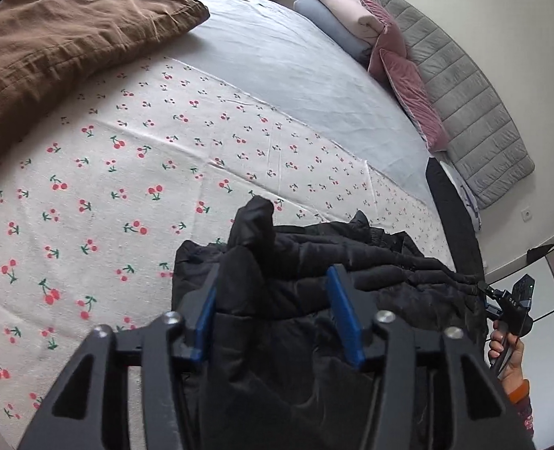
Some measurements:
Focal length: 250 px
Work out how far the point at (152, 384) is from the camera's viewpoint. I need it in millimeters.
48
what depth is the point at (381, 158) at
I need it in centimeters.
53.9
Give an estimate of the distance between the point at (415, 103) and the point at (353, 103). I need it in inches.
30.1
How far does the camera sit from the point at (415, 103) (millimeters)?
1065
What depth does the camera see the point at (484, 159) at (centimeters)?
116.6
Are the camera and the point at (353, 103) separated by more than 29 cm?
Yes
